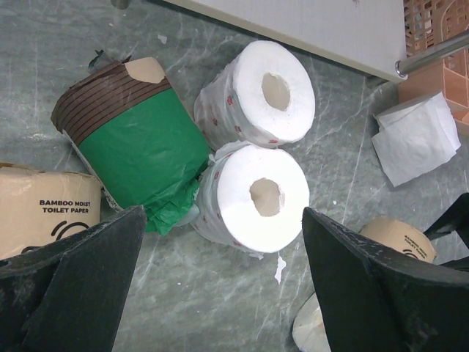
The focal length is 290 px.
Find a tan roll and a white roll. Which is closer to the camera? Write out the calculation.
Tan roll: at (394, 234), depth ≈ 42.0 cm
White roll: at (258, 102), depth ≈ 29.5 cm
Compare the depths: 29.5 < 42.0
Closer: white roll
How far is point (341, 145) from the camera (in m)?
0.506
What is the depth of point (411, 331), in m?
0.069
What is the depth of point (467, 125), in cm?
64.9
